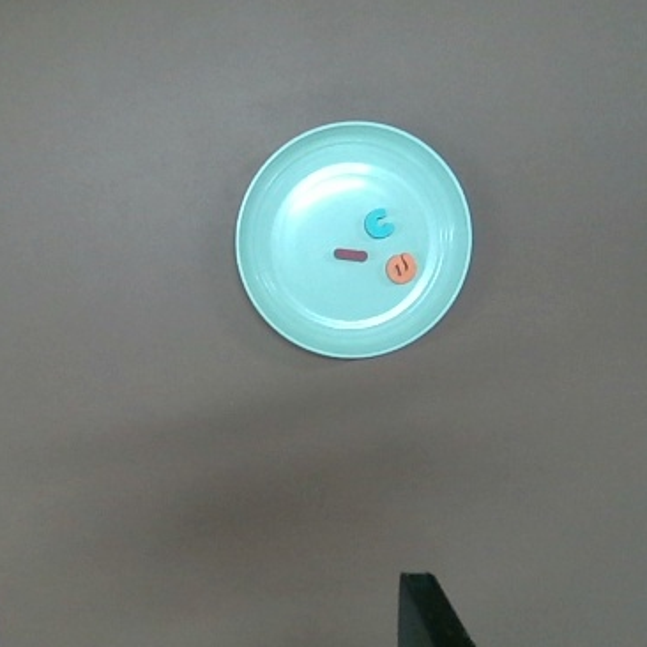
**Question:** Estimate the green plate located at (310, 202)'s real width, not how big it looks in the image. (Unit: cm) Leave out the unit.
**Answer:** 19.6

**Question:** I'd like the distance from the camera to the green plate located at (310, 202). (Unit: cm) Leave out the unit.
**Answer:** 58.5

